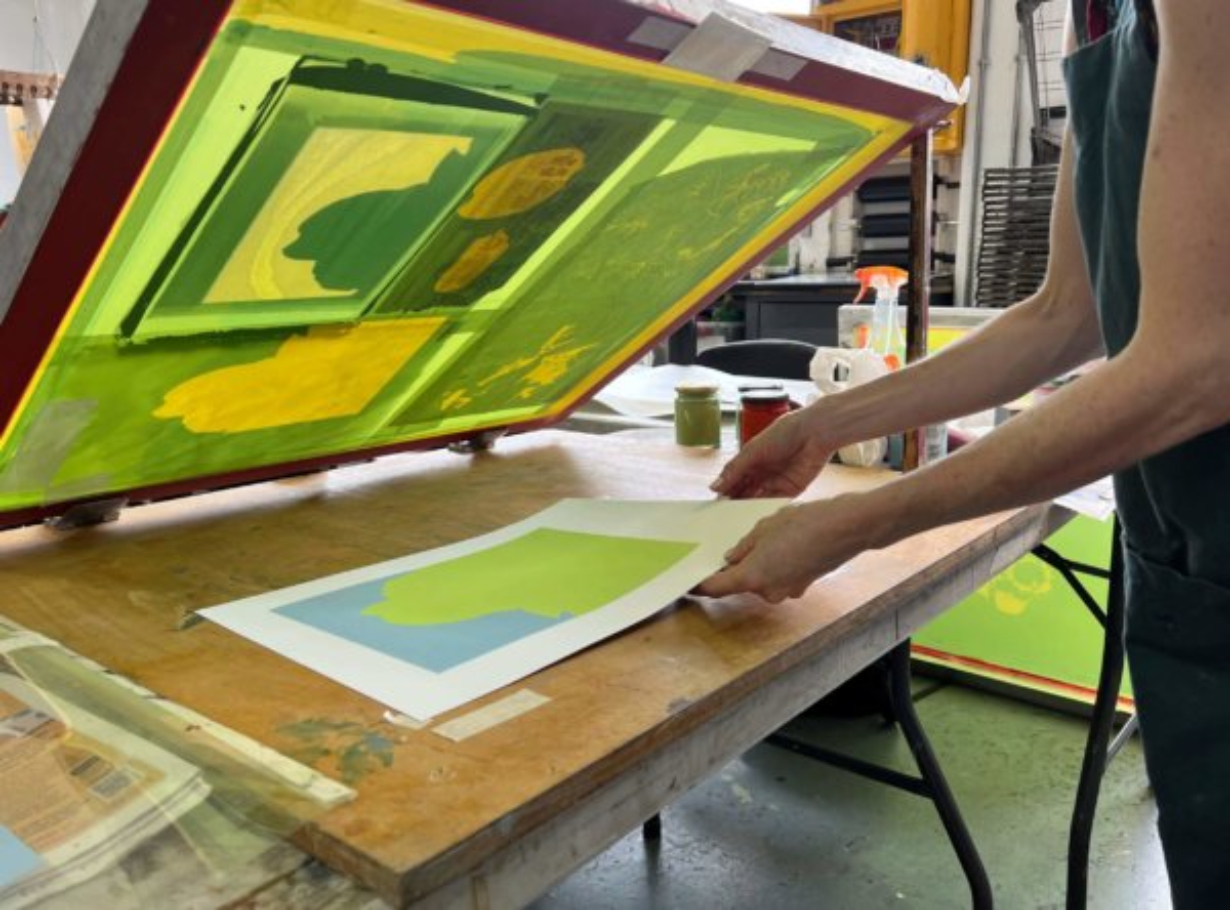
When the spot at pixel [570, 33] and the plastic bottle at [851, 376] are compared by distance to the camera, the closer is the spot at pixel [570, 33].
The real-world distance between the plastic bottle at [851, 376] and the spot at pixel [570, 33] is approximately 0.9 meters.
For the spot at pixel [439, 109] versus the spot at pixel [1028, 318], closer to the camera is the spot at pixel [439, 109].
